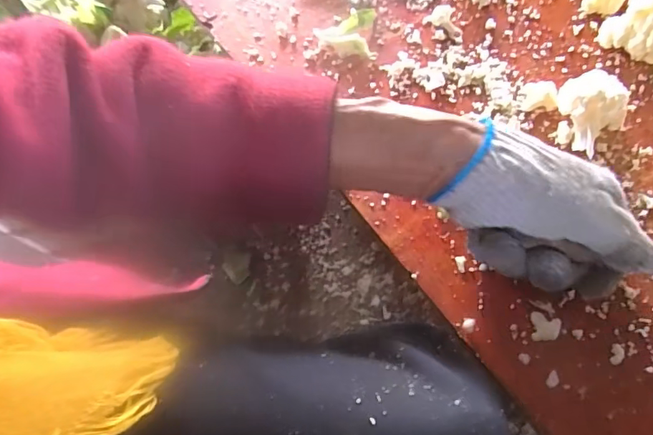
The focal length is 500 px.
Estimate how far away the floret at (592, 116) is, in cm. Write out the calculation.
Endpoints: (592, 70), (591, 158)
True size ≈ 6.2 cm
Size in pixels = √((592 − 591)² + (158 − 70)²) = 88 px
Depth = focal length × true size / size in pixels = 500 × 6.2 / 88 = 35.2 cm
